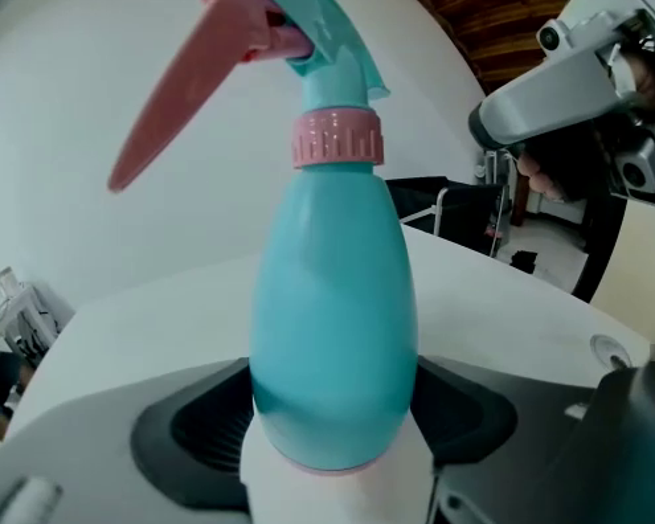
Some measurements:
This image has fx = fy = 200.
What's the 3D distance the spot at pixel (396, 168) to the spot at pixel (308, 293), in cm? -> 139.9
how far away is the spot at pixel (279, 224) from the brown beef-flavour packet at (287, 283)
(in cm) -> not in this picture
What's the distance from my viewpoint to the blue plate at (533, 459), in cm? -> blue plate not visible
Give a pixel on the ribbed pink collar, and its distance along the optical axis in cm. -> (338, 140), 5.8 centimeters
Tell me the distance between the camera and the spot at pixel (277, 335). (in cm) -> 6.1
